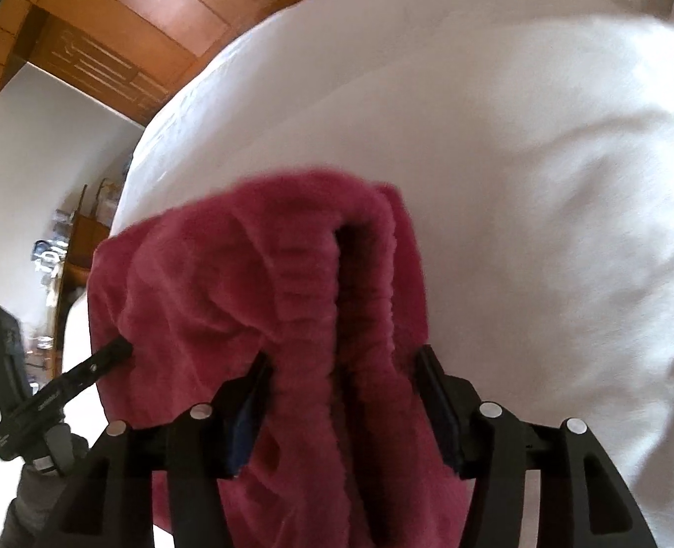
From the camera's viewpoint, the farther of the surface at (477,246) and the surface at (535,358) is the surface at (477,246).
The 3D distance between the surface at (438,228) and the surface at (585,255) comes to 3.8 in.
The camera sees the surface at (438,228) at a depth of 7.4 in.
